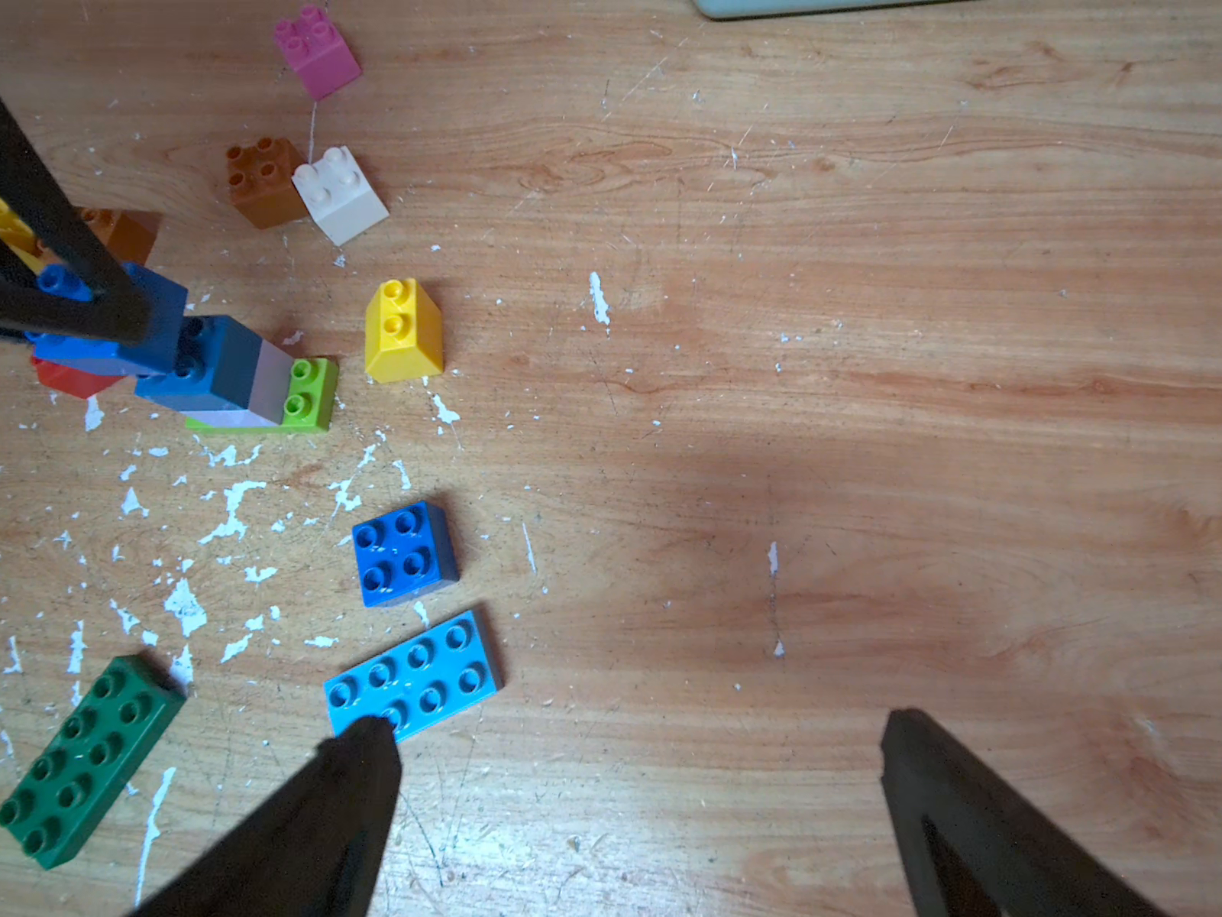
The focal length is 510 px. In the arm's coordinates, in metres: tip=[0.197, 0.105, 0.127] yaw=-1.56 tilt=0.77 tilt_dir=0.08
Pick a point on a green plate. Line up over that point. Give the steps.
Green plate: at (88, 755)
Going straight down, the gripper lands at: (659, 675)
Error right in the picture ~ -0.221 m
Error up in the picture ~ -0.030 m
Picture right, in the arm's axes = (cos(yaw), sin(yaw)) = (cos(-1.56), sin(-1.56)) = (0.011, -1.000)
Picture up, in the arm's axes = (-sin(yaw), cos(yaw)) = (1.000, 0.011)
Move = error right * picture right + error up * picture up = -0.221 * (0.011, -1.000) + (-0.030) * (1.000, 0.011) = (-0.032, 0.221) m
Target = tip + move = (0.197, 0.105) + (-0.032, 0.221) = (0.165, 0.326) m
Length of the move = sqrt((-0.032)**2 + 0.221**2) = 0.223 m
Lined up before the move (within 0.02 m)? 0.223 >= 0.02, so no
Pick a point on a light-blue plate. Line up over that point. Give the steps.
Light-blue plate: at (412, 675)
Going straight down, the gripper lands at: (659, 675)
Error right in the picture ~ -0.098 m
Error up in the picture ~ -0.001 m
Picture right, in the arm's axes = (cos(yaw), sin(yaw)) = (cos(-1.56), sin(-1.56)) = (0.011, -1.000)
Picture up, in the arm's axes = (-sin(yaw), cos(yaw)) = (1.000, 0.011)
Move = error right * picture right + error up * picture up = -0.098 * (0.011, -1.000) + (-0.001) * (1.000, 0.011) = (-0.002, 0.098) m
Target = tip + move = (0.197, 0.105) + (-0.002, 0.098) = (0.195, 0.203) m
Length of the move = sqrt((-0.002)**2 + 0.098**2) = 0.098 m
Lined up before the move (within 0.02 m)? 0.098 >= 0.02, so no
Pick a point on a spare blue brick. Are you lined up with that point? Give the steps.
Spare blue brick: at (403, 552)
Going straight down, the gripper lands at: (659, 675)
Error right in the picture ~ -0.103 m
Error up in the picture ~ 0.042 m
Picture right, in the arm's axes = (cos(yaw), sin(yaw)) = (cos(-1.56), sin(-1.56)) = (0.011, -1.000)
Picture up, in the arm's axes = (-sin(yaw), cos(yaw)) = (1.000, 0.011)
Move = error right * picture right + error up * picture up = -0.103 * (0.011, -1.000) + 0.042 * (1.000, 0.011) = (0.041, 0.103) m
Target = tip + move = (0.197, 0.105) + (0.041, 0.103) = (0.238, 0.208) m
Length of the move = sqrt(0.041**2 + 0.103**2) = 0.111 m
Lined up (within 0.02 m)? 0.111 >= 0.02, so no
